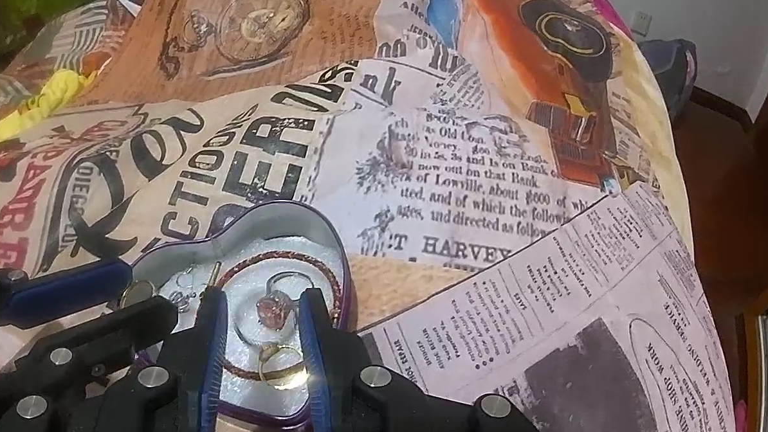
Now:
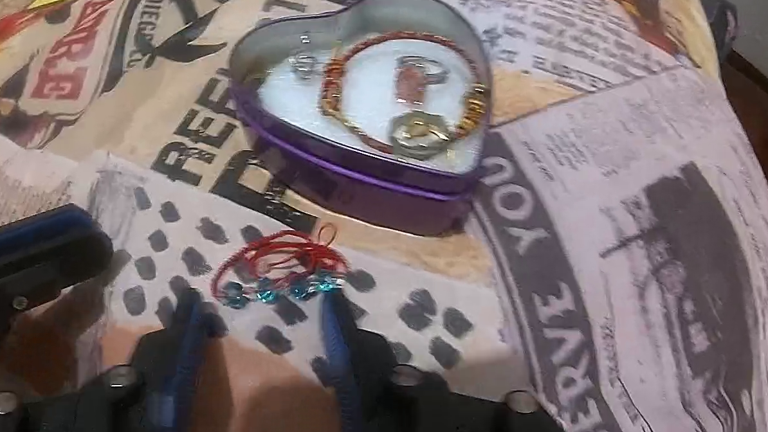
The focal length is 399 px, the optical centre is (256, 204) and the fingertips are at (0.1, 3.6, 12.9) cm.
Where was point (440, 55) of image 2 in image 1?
[307, 274]
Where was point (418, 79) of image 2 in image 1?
[281, 305]
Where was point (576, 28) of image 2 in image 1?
[481, 190]
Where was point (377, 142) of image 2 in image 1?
[237, 372]
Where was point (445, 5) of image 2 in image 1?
[317, 213]
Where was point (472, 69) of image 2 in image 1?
[335, 290]
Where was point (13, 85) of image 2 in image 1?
out of view
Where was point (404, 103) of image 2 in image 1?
[266, 331]
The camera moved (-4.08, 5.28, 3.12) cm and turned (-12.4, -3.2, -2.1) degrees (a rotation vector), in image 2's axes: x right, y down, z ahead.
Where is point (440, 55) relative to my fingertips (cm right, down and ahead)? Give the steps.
Same point in image 1: (307, 274)
Lens distortion: too large to triangulate
Depth ≈ 13.5 cm
Right of the camera ≈ 7.1 cm
Down from the camera ≈ -5.8 cm
Offset = (right, down, depth) - fingertips = (7.1, -5.8, 13.5) - (0.1, 3.6, 12.9) = (7.0, -9.4, 0.6) cm
Between the fingers? no
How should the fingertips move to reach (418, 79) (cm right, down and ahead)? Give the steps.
Same point in image 1: (281, 305)
Lens distortion: too large to triangulate
Depth ≈ 13.4 cm
Right of the camera ≈ 6.0 cm
Down from the camera ≈ -4.6 cm
Offset = (right, down, depth) - fingertips = (6.0, -4.6, 13.4) - (0.1, 3.6, 12.9) = (5.9, -8.2, 0.5) cm
Between the fingers? no
